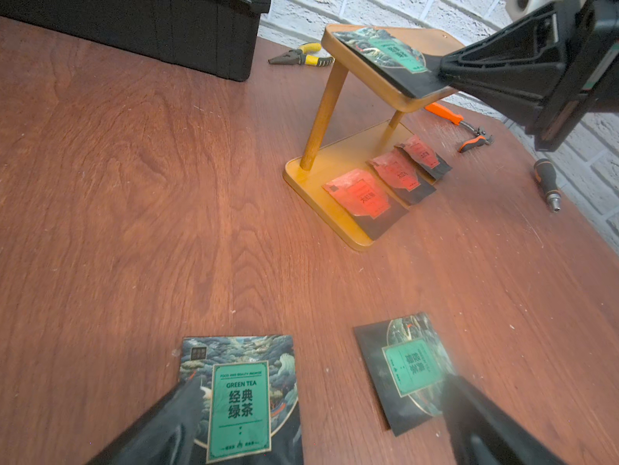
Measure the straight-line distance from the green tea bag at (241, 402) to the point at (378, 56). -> The distance separating the green tea bag at (241, 402) and the point at (378, 56) is roughly 25.7 centimeters.
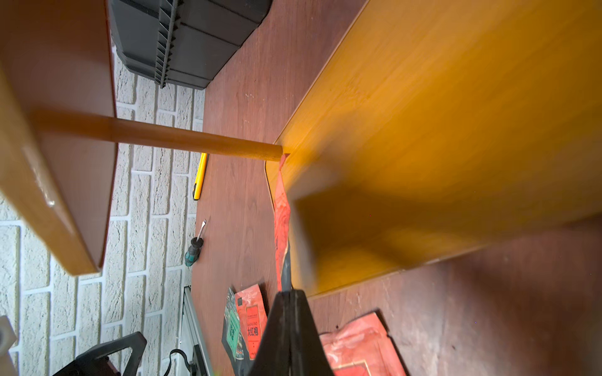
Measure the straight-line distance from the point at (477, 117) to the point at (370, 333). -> The distance separating the point at (477, 117) and the point at (370, 333) is roughly 11.7 centimeters.
